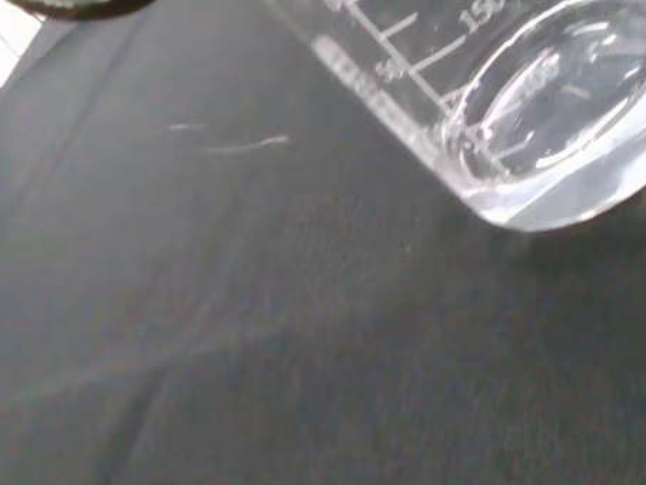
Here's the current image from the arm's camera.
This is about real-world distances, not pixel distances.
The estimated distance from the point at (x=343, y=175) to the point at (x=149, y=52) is 26.6cm.
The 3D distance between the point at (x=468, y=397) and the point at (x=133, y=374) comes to 14.3cm.
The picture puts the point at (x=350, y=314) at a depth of 22.2cm.
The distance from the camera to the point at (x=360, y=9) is 15.9cm.
